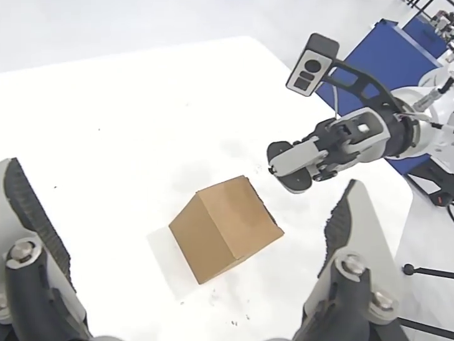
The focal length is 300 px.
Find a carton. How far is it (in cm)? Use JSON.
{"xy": [228, 237], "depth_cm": 30.0}
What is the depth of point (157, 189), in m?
0.396
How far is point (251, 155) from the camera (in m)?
0.524
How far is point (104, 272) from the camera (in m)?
0.305
